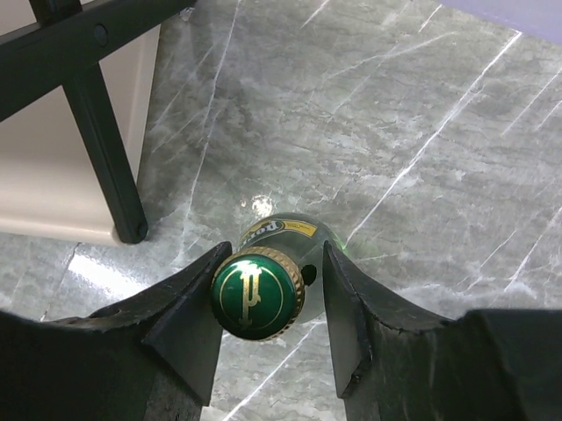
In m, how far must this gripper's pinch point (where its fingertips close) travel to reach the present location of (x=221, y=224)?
0.154

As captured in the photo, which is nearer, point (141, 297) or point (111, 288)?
point (141, 297)

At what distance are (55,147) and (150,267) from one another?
12.9 cm

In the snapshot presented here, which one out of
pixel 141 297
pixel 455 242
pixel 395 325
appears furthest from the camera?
pixel 455 242

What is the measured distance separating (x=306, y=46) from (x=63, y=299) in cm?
30.9

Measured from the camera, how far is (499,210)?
273 millimetres

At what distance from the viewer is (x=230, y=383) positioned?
28.1 centimetres

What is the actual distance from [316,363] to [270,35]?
11.12 inches

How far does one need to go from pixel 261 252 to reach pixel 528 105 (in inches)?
11.16

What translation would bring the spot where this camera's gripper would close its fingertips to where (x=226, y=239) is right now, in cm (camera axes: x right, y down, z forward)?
(-4.6, 0.7, 14.3)

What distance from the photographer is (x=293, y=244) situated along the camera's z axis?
140 millimetres

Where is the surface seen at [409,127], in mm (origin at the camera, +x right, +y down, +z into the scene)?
(102, -67, 286)

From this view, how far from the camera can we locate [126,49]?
28.9 cm

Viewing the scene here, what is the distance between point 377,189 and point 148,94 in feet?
0.703

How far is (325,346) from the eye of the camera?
27.6 cm

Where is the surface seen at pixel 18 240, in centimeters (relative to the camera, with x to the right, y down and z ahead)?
(-24.5, 2.9, 31.1)

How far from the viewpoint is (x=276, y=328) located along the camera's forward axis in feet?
0.335

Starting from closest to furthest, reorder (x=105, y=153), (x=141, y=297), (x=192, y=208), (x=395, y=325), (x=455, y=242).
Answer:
(x=395, y=325), (x=141, y=297), (x=105, y=153), (x=455, y=242), (x=192, y=208)

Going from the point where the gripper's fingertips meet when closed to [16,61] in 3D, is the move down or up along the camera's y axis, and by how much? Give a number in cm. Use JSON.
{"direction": "up", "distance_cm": 8.3}

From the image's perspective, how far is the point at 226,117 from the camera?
0.303 metres

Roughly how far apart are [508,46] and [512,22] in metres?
0.020

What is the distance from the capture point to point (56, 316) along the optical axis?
0.301 m

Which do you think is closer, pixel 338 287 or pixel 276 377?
pixel 338 287

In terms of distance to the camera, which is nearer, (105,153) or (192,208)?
(105,153)

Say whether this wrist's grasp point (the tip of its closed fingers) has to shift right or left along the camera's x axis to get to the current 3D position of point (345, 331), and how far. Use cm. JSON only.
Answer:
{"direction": "right", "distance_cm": 2.0}

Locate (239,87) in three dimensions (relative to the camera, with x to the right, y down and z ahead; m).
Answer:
(-0.042, -0.107, 0.304)

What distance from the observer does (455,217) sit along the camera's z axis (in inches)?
10.86
